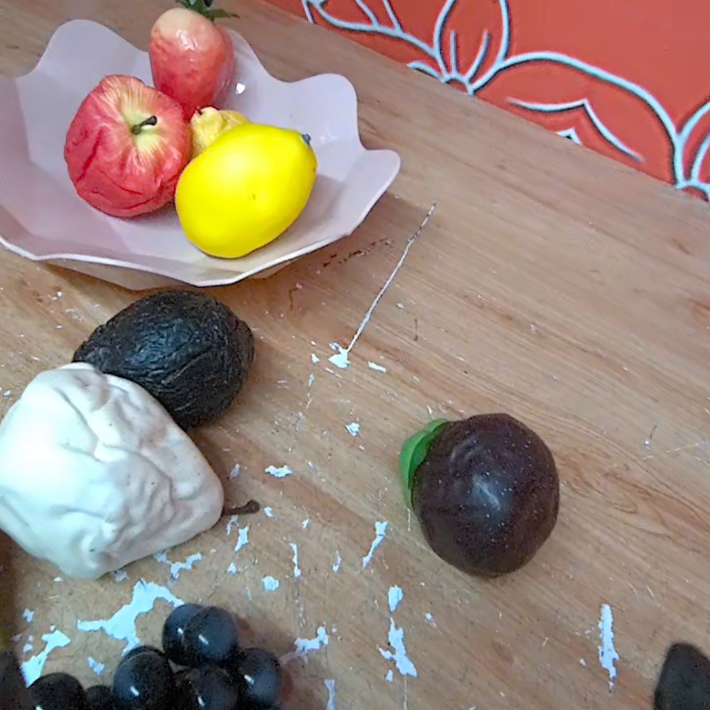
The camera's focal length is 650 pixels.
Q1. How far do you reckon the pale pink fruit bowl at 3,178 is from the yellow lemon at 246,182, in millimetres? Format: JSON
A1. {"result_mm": 137}

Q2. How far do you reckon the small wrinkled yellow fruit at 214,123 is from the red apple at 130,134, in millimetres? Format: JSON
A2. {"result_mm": 53}

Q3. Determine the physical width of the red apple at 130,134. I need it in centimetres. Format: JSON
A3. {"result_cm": 6.4}

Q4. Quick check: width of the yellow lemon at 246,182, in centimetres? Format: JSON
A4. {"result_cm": 5.9}

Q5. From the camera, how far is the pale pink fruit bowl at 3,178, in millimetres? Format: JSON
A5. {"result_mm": 359}

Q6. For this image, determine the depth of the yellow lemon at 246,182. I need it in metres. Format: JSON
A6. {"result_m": 0.349}

